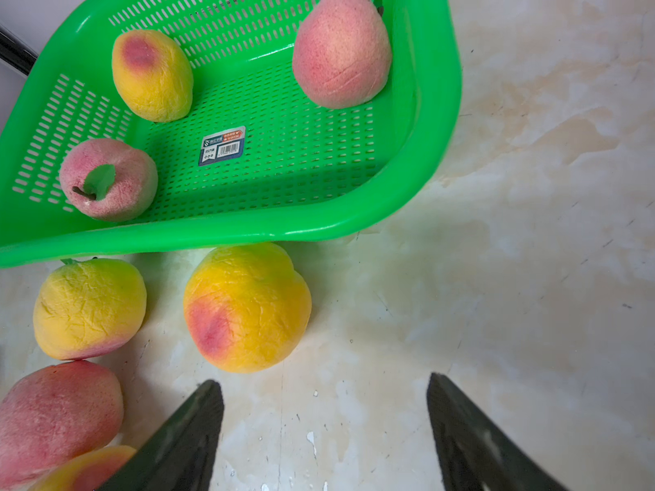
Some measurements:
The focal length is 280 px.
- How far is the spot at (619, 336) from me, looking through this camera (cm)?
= 14.7
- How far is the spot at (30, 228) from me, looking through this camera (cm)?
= 24.3
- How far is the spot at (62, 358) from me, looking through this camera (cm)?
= 21.3
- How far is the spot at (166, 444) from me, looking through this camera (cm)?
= 6.8
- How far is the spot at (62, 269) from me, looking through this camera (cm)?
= 20.9
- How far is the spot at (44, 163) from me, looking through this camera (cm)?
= 26.3
